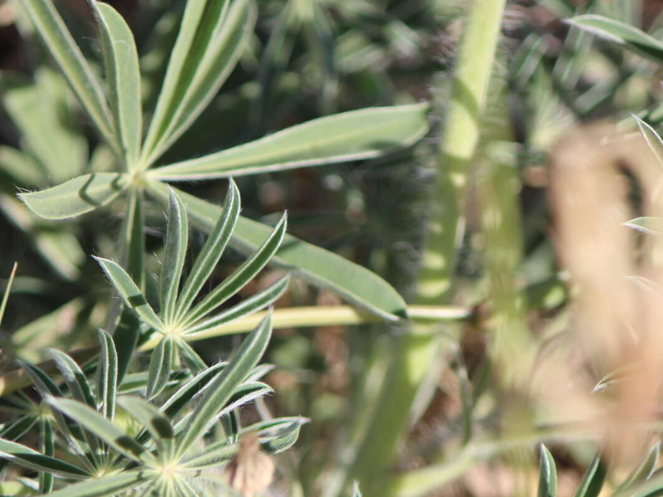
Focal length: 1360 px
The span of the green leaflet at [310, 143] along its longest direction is 4.6 centimeters.
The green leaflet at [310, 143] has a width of 0.7 centimeters.
